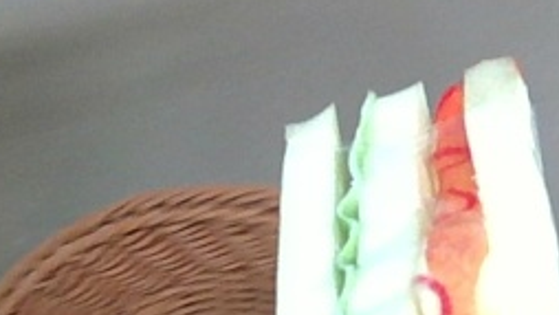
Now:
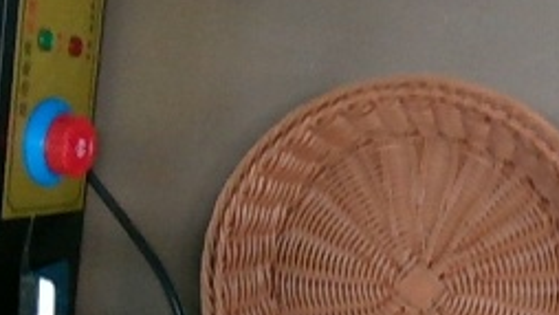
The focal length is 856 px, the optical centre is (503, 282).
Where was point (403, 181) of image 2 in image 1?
out of view
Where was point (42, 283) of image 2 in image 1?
out of view
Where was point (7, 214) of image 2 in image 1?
out of view
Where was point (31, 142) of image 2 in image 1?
out of view
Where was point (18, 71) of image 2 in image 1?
out of view
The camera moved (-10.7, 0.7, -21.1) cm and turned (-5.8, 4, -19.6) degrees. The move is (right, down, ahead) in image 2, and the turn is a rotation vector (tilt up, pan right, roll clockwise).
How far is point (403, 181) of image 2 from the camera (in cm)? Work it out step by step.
Same point in image 1: out of view, so can't triangulate
Depth ≈ 60.8 cm
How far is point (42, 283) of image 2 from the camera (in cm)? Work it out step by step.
Same point in image 1: out of view, so can't triangulate
Depth ≈ 54.3 cm
